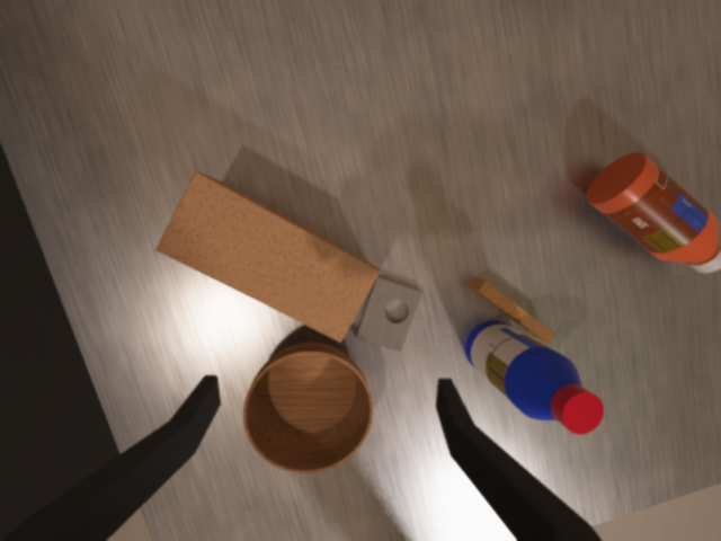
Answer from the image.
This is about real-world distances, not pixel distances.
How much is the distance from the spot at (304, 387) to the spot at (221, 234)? 7 inches.
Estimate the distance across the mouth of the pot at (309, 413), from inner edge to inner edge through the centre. 4 inches.
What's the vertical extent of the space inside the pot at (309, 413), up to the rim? 2 inches.
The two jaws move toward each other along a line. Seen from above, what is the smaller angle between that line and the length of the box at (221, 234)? 28°.
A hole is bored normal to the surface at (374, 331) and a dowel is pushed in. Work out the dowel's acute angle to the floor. 90°.
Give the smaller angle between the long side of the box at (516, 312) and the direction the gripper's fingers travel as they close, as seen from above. 35°.
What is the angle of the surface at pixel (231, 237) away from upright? 90°.
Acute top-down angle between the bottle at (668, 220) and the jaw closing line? 34°.
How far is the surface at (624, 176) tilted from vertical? 0°.
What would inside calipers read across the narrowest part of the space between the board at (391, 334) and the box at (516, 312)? 2 inches.
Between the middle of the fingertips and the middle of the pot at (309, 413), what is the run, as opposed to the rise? 4 inches.
